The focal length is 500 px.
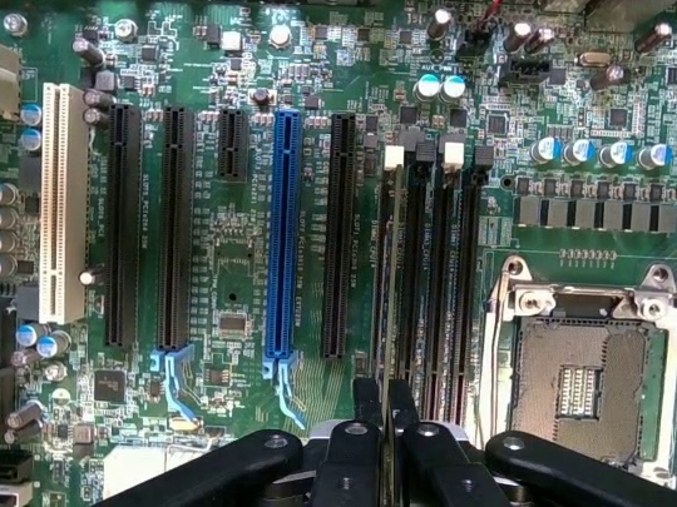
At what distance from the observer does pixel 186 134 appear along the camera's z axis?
0.181 m

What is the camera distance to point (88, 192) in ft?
0.618

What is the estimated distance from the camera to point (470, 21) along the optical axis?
0.602 ft

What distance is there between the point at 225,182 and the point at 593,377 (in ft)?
0.525

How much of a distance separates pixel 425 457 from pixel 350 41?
14.9 cm

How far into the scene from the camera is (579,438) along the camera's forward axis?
0.620ft

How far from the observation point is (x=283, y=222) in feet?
0.594

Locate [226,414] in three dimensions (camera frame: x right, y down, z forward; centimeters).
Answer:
(-4.4, 6.3, 19.3)

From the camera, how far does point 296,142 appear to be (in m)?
0.179

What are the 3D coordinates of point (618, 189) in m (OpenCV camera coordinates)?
(0.106, -0.024, 0.185)

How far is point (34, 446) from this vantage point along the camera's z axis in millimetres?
194

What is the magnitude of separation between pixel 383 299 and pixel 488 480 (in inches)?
4.08

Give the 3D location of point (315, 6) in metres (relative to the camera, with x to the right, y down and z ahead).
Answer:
(-0.009, -0.093, 0.185)

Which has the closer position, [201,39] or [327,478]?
[327,478]

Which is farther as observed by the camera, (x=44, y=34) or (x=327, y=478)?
(x=44, y=34)

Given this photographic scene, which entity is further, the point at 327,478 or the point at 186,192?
the point at 186,192

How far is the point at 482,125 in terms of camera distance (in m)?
0.186

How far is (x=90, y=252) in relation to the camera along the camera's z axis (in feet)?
0.620

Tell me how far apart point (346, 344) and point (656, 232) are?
4.86 inches

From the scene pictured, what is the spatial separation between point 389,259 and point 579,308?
7.6 cm

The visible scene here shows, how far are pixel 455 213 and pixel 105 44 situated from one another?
0.483 ft
